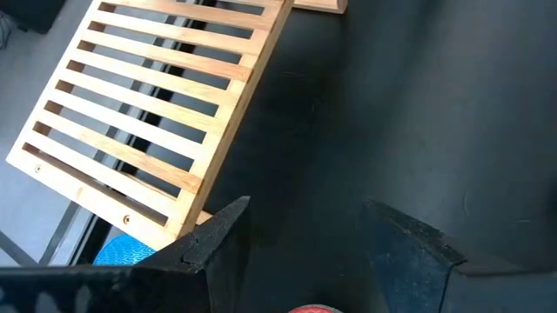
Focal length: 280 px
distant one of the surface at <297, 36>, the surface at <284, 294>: the surface at <297, 36>
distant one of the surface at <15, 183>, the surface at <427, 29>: the surface at <15, 183>
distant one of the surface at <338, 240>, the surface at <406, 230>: the surface at <338, 240>
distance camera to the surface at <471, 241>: 32 cm
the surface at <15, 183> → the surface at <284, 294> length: 218 cm
